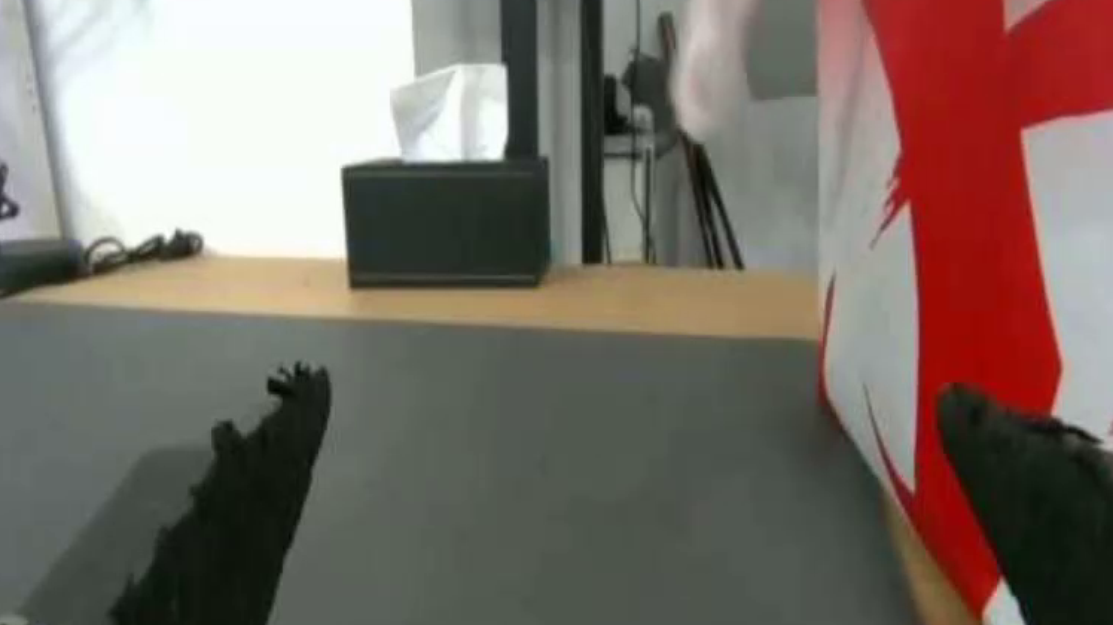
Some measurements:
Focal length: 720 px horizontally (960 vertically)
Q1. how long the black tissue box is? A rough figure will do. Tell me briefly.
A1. close to 21 cm

